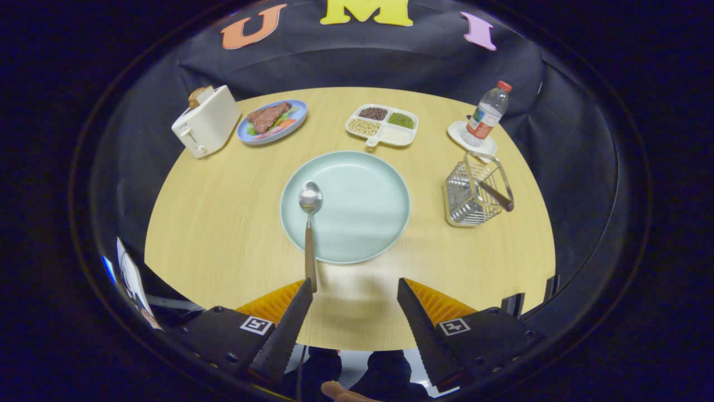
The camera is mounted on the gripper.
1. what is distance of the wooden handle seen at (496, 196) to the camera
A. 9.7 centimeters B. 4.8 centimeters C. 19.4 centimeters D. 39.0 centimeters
C.
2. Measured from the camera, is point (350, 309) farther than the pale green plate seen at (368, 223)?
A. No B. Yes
A.
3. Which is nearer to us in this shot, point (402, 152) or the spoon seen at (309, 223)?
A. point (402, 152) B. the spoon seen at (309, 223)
B.
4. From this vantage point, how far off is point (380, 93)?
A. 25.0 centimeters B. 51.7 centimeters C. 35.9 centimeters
B.
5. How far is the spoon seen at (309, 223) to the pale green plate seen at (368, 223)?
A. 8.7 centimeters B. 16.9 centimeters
A.
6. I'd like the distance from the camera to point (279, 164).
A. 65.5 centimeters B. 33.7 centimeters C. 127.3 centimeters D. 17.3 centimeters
B.
